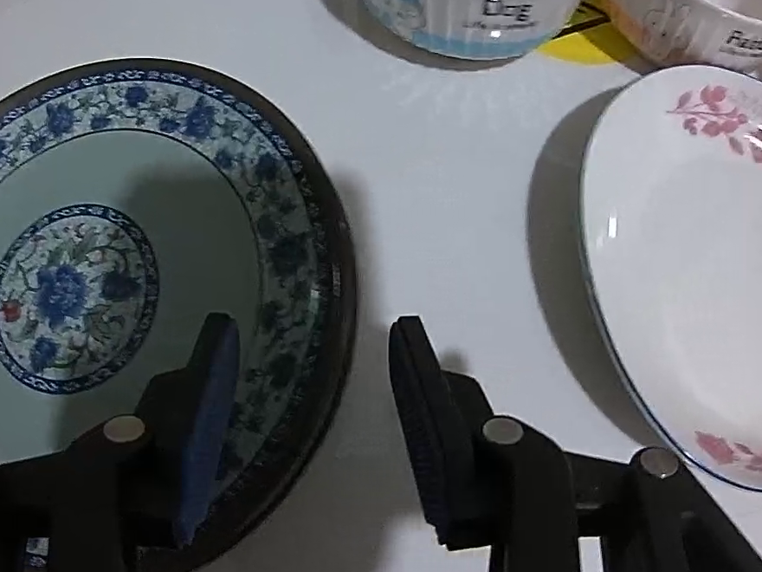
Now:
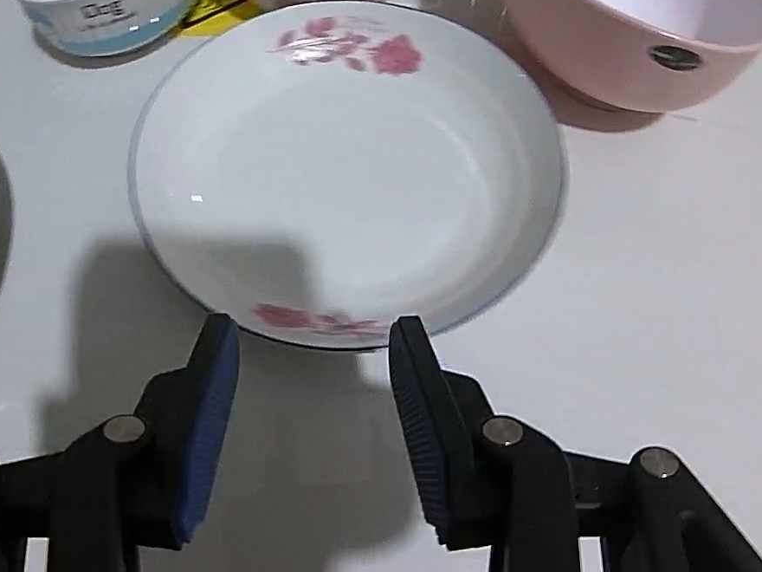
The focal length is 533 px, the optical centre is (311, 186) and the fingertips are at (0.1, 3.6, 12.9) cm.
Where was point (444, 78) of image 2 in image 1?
out of view
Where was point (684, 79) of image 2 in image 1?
out of view
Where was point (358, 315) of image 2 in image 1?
[759, 444]
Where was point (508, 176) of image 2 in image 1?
out of view
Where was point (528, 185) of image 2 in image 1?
out of view
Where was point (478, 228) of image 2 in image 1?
out of view
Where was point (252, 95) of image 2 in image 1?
[660, 163]
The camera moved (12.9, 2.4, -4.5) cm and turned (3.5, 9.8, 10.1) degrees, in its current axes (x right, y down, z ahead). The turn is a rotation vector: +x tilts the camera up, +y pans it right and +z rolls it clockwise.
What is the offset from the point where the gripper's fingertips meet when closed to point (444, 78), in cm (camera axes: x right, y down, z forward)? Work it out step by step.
Match in image 1: out of view, so can't triangulate
Estimated depth ≈ 24.2 cm
Right of the camera ≈ 6.3 cm
Down from the camera ≈ -5.1 cm
Offset = (right, down, depth) − fingertips = (6.3, -5.1, 24.2) − (0.1, 3.6, 12.9) = (6.2, -8.7, 11.3) cm
Would closing now pinch that exact spot? no
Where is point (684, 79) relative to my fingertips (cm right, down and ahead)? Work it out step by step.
Match in image 1: out of view, so can't triangulate
Estimated depth ≈ 17.1 cm
Right of the camera ≈ 14.8 cm
Down from the camera ≈ -4.3 cm
Offset = (right, down, depth) − fingertips = (14.8, -4.3, 17.1) − (0.1, 3.6, 12.9) = (14.7, -7.9, 4.2) cm
Would closing now pinch that exact spot? no
